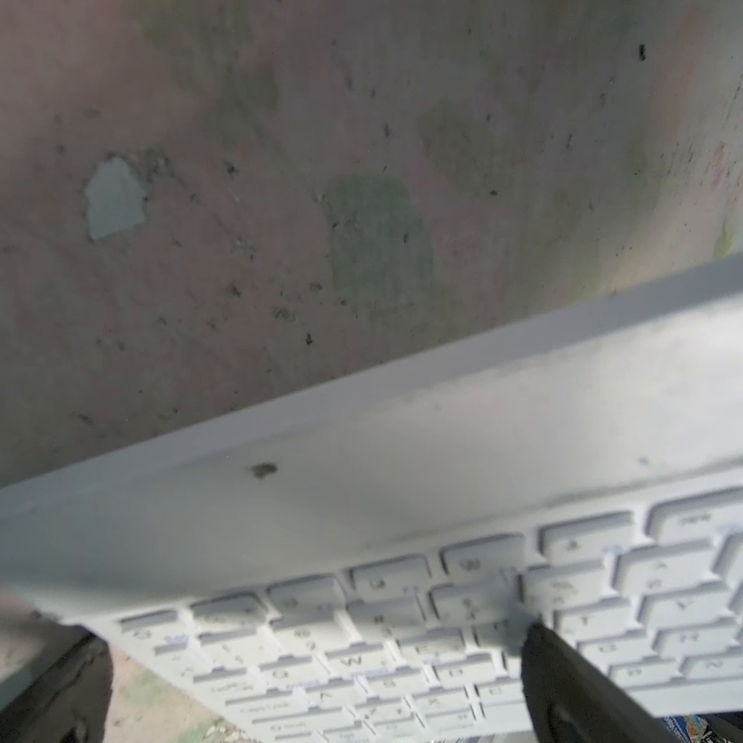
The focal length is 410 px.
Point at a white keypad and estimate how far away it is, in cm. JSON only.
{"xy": [584, 540], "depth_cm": 6.9}
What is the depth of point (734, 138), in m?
0.213
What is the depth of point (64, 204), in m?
0.063
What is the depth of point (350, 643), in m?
0.088
